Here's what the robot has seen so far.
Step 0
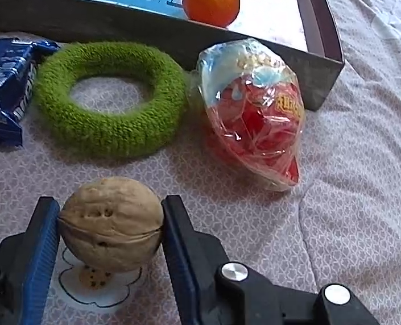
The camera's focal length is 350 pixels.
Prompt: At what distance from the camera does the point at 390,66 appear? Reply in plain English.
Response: The depth is 0.266 m.

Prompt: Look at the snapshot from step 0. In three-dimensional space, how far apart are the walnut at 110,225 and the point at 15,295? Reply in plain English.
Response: roughly 0.038 m

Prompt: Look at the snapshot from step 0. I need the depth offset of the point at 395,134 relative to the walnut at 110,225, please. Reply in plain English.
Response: The point at 395,134 is farther by 0.112 m.

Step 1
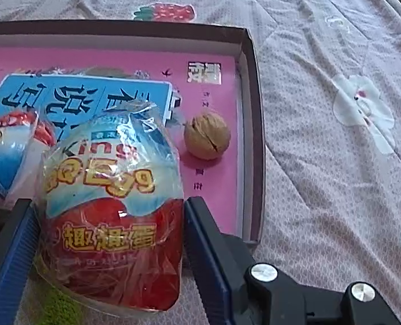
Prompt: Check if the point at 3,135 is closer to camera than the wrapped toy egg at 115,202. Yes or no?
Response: No

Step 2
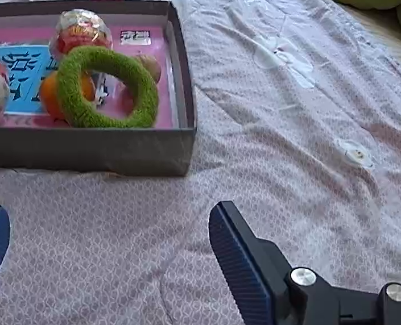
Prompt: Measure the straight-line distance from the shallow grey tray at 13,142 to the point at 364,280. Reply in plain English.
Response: 0.221 m or so.

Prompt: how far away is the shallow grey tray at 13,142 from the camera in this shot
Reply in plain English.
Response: Somewhere near 0.186 m.

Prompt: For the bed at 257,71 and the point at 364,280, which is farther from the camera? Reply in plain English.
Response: The bed at 257,71 is farther.

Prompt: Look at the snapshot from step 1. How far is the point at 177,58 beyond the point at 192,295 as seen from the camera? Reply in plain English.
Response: That's about 0.136 m.

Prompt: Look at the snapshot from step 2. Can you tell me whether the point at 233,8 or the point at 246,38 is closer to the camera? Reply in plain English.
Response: Going with the point at 246,38.

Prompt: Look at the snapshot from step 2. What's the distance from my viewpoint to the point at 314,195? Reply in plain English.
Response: Maybe 0.221 m.

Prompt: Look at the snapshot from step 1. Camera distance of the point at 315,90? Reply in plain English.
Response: Looks like 0.312 m.

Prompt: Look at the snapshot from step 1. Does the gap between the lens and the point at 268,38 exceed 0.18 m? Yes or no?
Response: Yes

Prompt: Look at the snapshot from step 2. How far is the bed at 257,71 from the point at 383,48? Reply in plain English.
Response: About 0.227 m.

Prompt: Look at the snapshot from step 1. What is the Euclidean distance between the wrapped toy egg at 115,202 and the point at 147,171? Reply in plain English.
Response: Estimated: 0.015 m.

